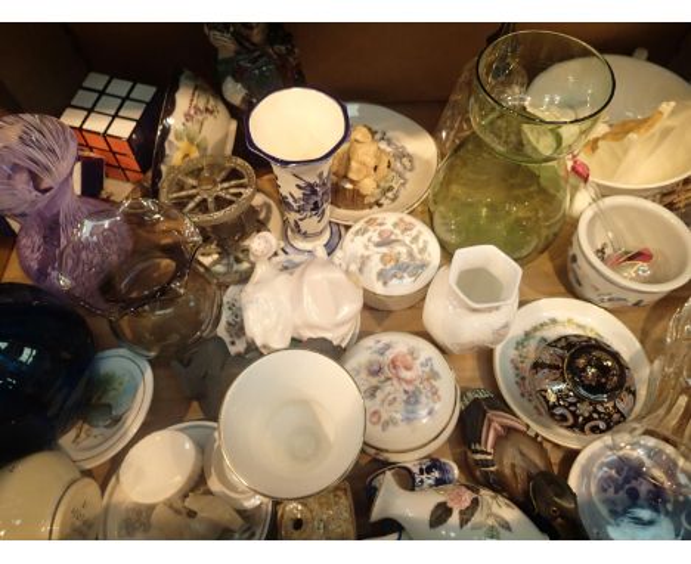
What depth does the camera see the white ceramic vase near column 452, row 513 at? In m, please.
0.453 metres

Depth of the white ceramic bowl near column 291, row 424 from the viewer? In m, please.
0.477 metres

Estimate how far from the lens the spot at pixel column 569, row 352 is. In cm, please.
49.6 centimetres

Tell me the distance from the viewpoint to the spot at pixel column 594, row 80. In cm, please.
52.4 centimetres

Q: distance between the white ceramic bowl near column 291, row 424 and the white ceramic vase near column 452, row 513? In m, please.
0.109 metres

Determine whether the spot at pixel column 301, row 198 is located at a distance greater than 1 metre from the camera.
no

